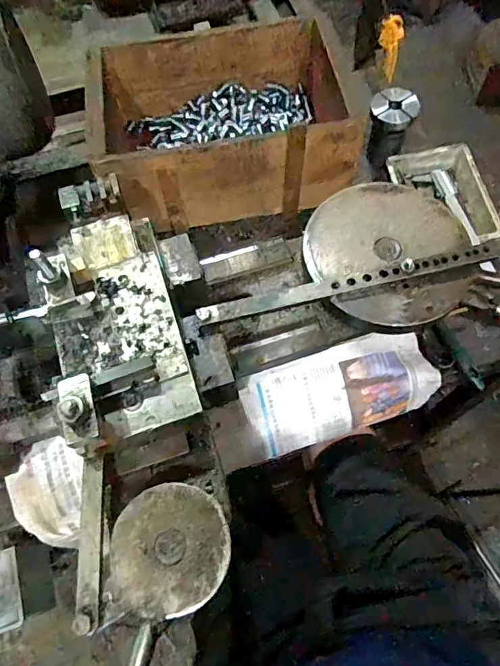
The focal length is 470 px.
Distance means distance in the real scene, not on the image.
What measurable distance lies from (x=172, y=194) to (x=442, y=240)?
0.35m

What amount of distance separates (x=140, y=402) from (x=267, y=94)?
58.5 centimetres

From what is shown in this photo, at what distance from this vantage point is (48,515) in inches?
22.49

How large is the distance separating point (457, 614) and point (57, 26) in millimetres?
1245

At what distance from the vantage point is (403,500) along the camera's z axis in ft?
1.97

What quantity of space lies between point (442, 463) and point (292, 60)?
3.422ft

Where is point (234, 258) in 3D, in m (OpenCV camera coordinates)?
(-0.018, -0.089, 0.566)

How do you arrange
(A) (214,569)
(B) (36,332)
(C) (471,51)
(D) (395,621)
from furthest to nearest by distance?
(C) (471,51), (B) (36,332), (D) (395,621), (A) (214,569)

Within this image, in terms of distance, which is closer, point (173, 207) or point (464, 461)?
point (173, 207)

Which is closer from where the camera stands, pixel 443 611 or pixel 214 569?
pixel 214 569

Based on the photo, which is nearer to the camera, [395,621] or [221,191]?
[395,621]

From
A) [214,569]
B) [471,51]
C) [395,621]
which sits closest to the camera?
[214,569]

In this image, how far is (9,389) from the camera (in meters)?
0.52

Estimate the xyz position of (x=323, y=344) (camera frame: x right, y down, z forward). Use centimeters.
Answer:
(8.3, 1.3, 53.3)

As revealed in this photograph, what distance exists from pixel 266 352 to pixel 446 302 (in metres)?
0.20

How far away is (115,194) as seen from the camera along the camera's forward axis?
0.54 metres

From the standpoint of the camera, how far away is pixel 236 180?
2.138ft

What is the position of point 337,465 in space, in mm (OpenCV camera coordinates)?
(119, 181, 644)

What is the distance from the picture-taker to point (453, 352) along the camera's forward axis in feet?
2.04

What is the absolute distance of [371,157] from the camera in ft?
2.59

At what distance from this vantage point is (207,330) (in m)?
0.50

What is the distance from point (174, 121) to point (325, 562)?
684mm

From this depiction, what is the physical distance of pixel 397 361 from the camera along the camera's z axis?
1.988 ft
